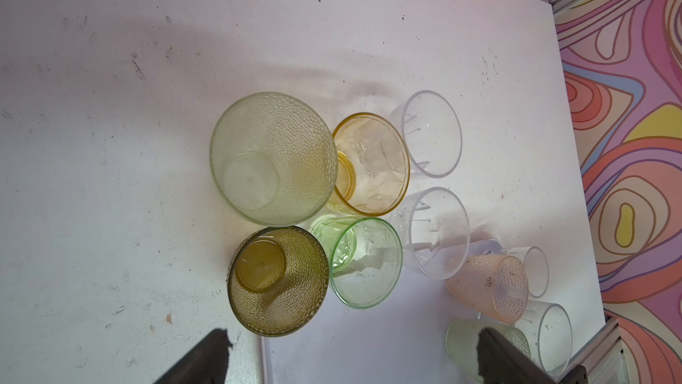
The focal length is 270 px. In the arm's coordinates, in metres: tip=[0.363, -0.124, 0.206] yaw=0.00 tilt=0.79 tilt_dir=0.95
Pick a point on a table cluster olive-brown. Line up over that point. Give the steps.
Table cluster olive-brown: at (277, 281)
Where the gripper would land: (251, 277)
Error right in the image: about 0.024 m
Error up in the image: about -0.004 m
Image right, in the arm's axes = (cos(yaw), sin(yaw)) = (cos(0.00), sin(0.00)) = (1.000, 0.000)
Image up, in the arm's axes = (-sin(yaw), cos(yaw)) = (0.000, 1.000)
Move = error right * image right + error up * image up = 0.024 * (1.000, 0.000) + (-0.004) * (0.000, 1.000) = (0.024, -0.004) m
Target = tip + move = (0.363, -0.124) + (0.024, -0.004) = (0.387, -0.128) m
Distance to move = sqrt(0.024^2 + (-0.004)^2) = 0.024 m
Lined up to begin with (within 0.02 m)? 0.024 >= 0.02, so no
